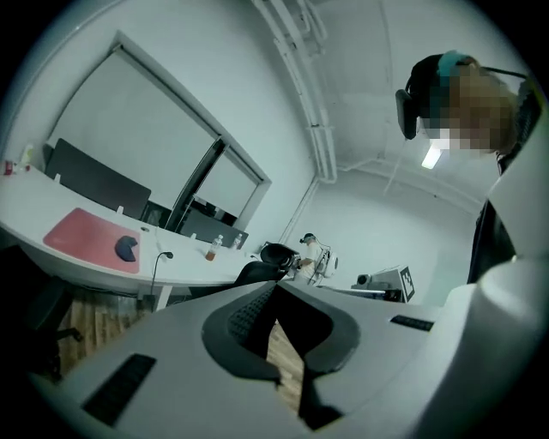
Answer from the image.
<question>If I'm looking through this camera, how far away is the spot at pixel [381, 207] (centimetres)?</question>
<answer>227</answer>
<question>Please report the distance between the lens and the spot at pixel [345, 239]. Use centimetres.</question>
<answer>239</answer>
<question>How far does the camera sit from the spot at pixel [300, 219] (centimetres)?</question>
<answer>290</answer>
<question>What is the depth value of the spot at pixel [329, 240] (centimetres)?</question>
<answer>251</answer>
<question>Distance from the spot at pixel [381, 207] to the spot at pixel [286, 212] (centimetres)?</question>
<answer>202</answer>
<question>What's the depth of the spot at pixel [380, 231] in this frame (centimetres)?</question>
<answer>215</answer>
